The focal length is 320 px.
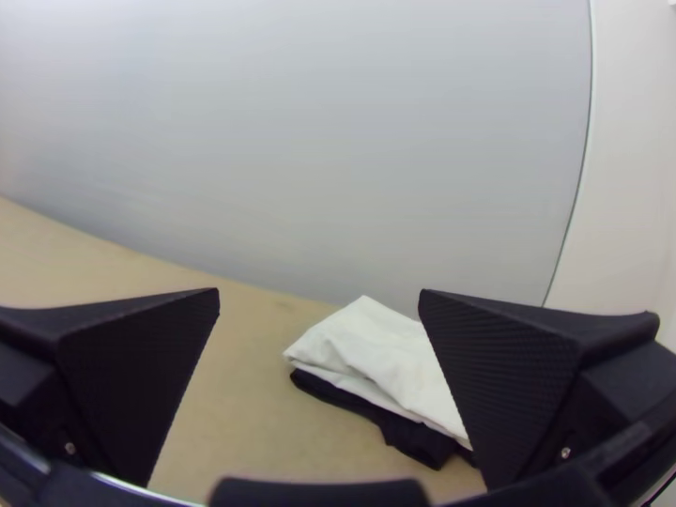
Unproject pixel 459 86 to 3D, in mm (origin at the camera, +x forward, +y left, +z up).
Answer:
(514, -233, 304)

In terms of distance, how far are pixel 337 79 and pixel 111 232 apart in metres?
0.552

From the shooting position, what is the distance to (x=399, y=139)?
540 mm

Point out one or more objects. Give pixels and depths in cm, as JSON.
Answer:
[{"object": "black cloth", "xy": [367, 414], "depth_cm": 30.4}, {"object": "white cloth", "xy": [382, 357], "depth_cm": 31.2}]

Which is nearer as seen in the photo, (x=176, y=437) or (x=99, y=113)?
(x=176, y=437)

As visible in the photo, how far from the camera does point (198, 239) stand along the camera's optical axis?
57.5 cm

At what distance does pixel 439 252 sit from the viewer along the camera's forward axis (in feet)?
1.995

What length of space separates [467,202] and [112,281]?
0.633 meters

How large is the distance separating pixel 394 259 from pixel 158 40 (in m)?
0.636

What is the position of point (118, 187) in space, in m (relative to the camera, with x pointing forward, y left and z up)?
(0.535, 0.444, 0.122)

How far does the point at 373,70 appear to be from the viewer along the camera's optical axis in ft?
1.640

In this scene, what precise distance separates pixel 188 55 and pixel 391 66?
38.0 cm

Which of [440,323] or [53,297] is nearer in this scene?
[440,323]

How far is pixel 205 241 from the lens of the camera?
57.6 centimetres

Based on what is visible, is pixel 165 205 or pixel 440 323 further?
pixel 165 205

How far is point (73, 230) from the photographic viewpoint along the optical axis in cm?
50.3

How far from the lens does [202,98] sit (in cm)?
49.6

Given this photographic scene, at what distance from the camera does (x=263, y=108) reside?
1.675ft
